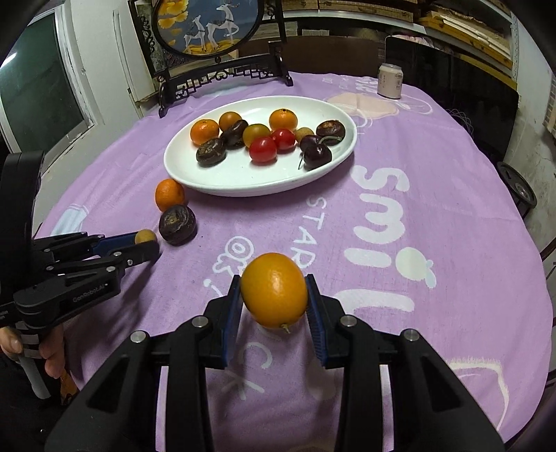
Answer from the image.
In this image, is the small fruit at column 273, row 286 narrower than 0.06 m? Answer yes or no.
Yes.
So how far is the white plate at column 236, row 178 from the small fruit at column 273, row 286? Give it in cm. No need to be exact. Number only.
17
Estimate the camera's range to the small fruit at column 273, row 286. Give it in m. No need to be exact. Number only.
0.10
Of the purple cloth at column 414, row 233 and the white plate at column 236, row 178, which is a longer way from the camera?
white plate
